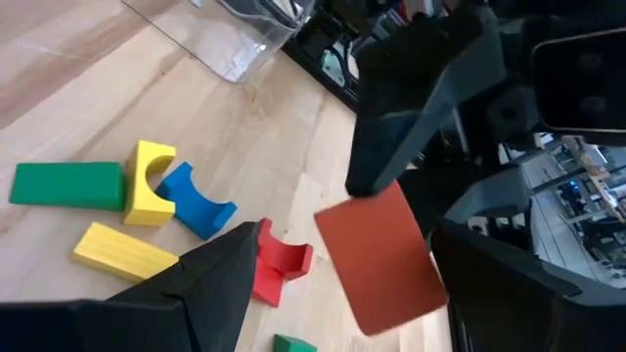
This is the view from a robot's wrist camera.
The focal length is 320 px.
**Question:** Toward the orange-red block @ <392, 285>: must the long yellow brick @ <108, 249> shift left or right in the frame?
**Answer:** right

**Question:** In camera depth, does carrying the orange-red block @ <392, 285> to the long yellow brick @ <108, 249> take it farther from the lens or closer to the lens?
**Answer:** farther

**Question:** With the gripper camera view in mind, would the orange-red block @ <392, 285> be wider than 18 millimetres?
**Answer:** yes

